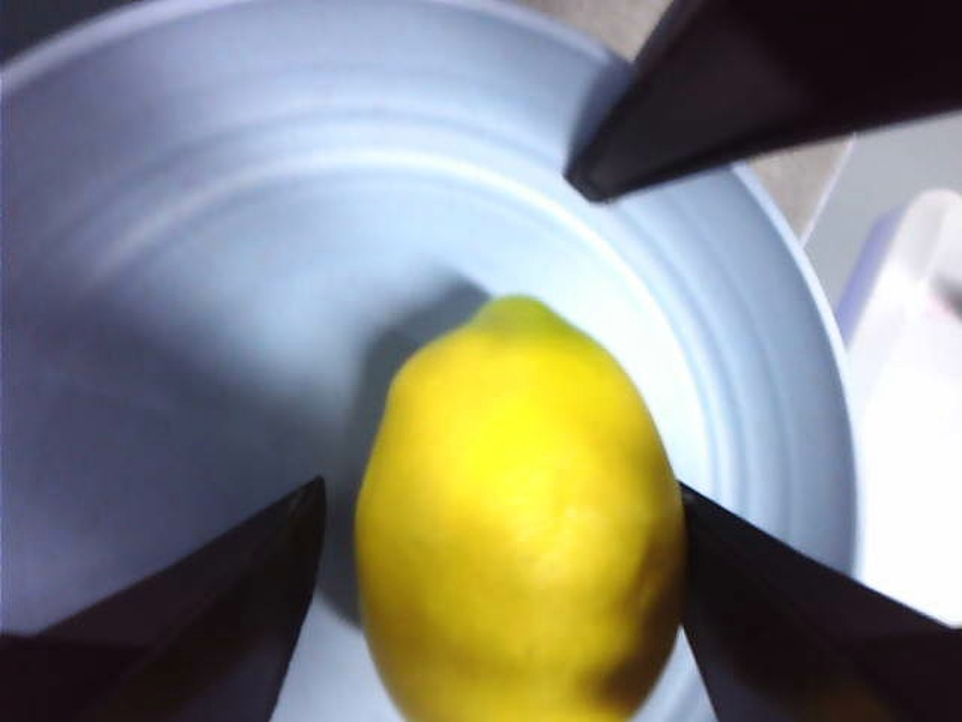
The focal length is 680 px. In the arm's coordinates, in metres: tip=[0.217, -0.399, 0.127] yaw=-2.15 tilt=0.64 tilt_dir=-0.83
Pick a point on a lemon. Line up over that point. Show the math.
Lemon: pixel (519, 530)
Where the gripper would land: (491, 500)
Error right in the image ≈ -0.004 m
Error up in the image ≈ -0.006 m
Image right, in the arm's axes = (cos(yaw), sin(yaw)) = (cos(-2.15), sin(-2.15)) = (-0.547, -0.837)
Image up, in the arm's axes = (-sin(yaw), cos(yaw)) = (0.837, -0.547)
Move = error right × image right + error up × image up = -0.004 × (-0.547, -0.837) + (-0.006) × (0.837, -0.547) = (-0.003, 0.007) m
Target = tip + move = (0.217, -0.399) + (-0.003, 0.007) = (0.214, -0.392) m
Length of the move = √((-0.003)² + 0.007²) = 0.008 m
Lined up before moving (within 0.02 m)? 0.008 < 0.02, so yes
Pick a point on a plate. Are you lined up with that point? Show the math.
Plate: pixel (262, 196)
Where the gripper would land: (491, 500)
Error right in the image ≈ -0.049 m
Error up in the image ≈ 0.066 m
Image right, in the arm's axes = (cos(yaw), sin(yaw)) = (cos(-2.15), sin(-2.15)) = (-0.547, -0.837)
Image up, in the arm's axes = (-sin(yaw), cos(yaw)) = (0.837, -0.547)
Move = error right × image right + error up × image up = -0.049 × (-0.547, -0.837) + 0.066 × (0.837, -0.547) = (0.082, 0.005) m
Target = tip + move = (0.217, -0.399) + (0.082, 0.005) = (0.299, -0.394) m
Length of the move = √(0.082² + 0.005²) = 0.082 m
Lined up (within 0.02 m)? 0.082 ≥ 0.02, so no
